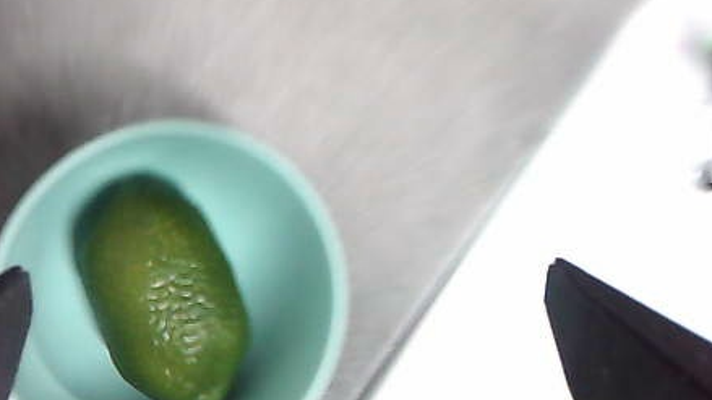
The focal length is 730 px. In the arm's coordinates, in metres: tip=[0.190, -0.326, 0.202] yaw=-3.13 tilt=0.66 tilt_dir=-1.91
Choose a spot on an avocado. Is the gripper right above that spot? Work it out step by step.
Avocado: pixel (162, 290)
Spot straight below the gripper: (189, 291)
Offset right in the picture: about -0.009 m
Offset up in the picture: about 0.000 m
Picture right, in the arm's axes = (cos(yaw), sin(yaw)) = (cos(-3.13), sin(-3.13)) = (-1.000, -0.012)
Picture up, in the arm's axes = (-sin(yaw), cos(yaw)) = (0.012, -1.000)
Move = offset right * picture right + offset up * picture up = -0.009 * (-1.000, -0.012) + 0.000 * (0.012, -1.000) = (0.009, 0.000) m
Goal = tip + move = (0.190, -0.326) + (0.009, 0.000) = (0.199, -0.326) m
Length of the move = sqrt(0.009^2 + 0.000^2) = 0.009 m
Lined up (within 0.02 m)? 0.009 < 0.02, so yes
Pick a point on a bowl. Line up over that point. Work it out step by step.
Bowl: pixel (295, 253)
Spot straight below the gripper: (189, 291)
Offset right in the picture: about 0.040 m
Offset up in the picture: about 0.014 m
Picture right, in the arm's axes = (cos(yaw), sin(yaw)) = (cos(-3.13), sin(-3.13)) = (-1.000, -0.012)
Picture up, in the arm's axes = (-sin(yaw), cos(yaw)) = (0.012, -1.000)
Move = offset right * picture right + offset up * picture up = 0.040 * (-1.000, -0.012) + 0.014 * (0.012, -1.000) = (-0.040, -0.014) m
Goal = tip + move = (0.190, -0.326) + (-0.040, -0.014) = (0.150, -0.340) m
Length of the move = sqrt((-0.040)^2 + (-0.014)^2) = 0.042 m
Lined up already (within 0.02 m)? 0.042 >= 0.02, so no
